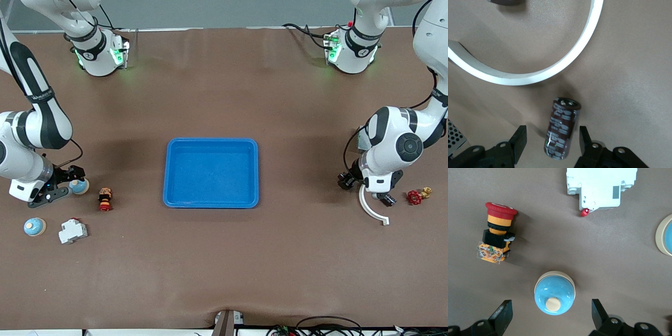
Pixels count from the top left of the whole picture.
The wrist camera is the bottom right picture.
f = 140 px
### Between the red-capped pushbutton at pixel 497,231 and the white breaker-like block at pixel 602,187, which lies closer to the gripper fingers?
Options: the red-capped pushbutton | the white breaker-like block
the red-capped pushbutton

